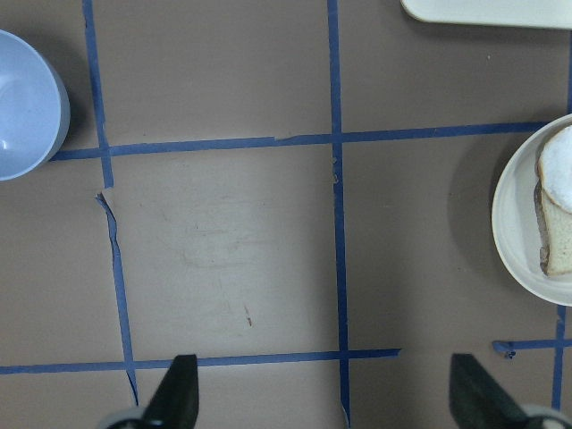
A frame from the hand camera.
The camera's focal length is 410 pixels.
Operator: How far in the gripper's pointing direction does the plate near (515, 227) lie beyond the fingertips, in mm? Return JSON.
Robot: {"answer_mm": 278}
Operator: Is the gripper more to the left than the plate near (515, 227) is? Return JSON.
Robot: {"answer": true}
